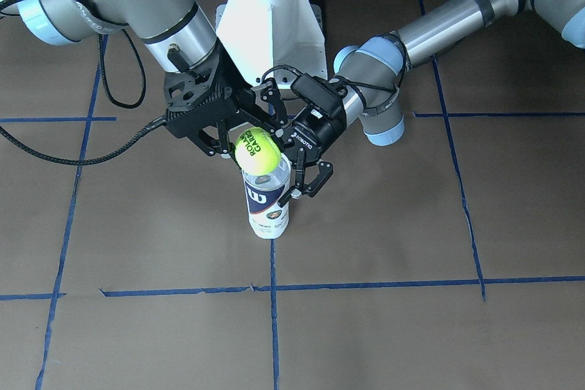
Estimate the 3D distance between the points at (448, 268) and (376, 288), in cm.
15.2
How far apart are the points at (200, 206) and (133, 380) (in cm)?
34.5
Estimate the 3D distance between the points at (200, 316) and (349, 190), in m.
0.390
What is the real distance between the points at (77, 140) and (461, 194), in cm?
82.4
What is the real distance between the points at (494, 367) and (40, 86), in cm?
111.5
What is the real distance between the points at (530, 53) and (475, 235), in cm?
55.4
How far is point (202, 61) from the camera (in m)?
0.503
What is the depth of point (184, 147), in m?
0.951
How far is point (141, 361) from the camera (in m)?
0.775
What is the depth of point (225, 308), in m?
0.814
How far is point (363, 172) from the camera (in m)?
0.949
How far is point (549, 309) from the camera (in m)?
0.842
